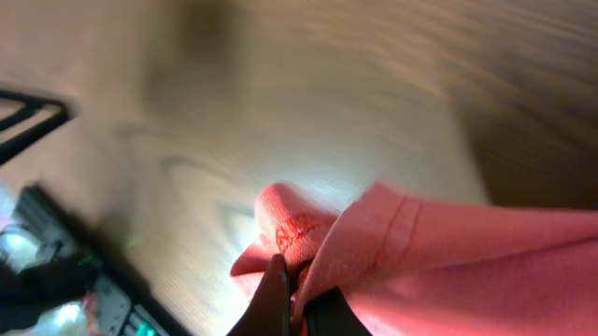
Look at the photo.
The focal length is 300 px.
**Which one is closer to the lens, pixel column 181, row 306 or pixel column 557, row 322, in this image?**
pixel column 557, row 322

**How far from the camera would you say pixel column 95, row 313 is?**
approximately 39.9 centimeters

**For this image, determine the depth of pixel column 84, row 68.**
approximately 46.7 centimeters

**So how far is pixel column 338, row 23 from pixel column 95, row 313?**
approximately 47.0 centimeters

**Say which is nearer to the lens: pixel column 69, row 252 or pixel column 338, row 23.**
pixel column 338, row 23

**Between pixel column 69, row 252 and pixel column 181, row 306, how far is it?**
approximately 19.2 centimeters

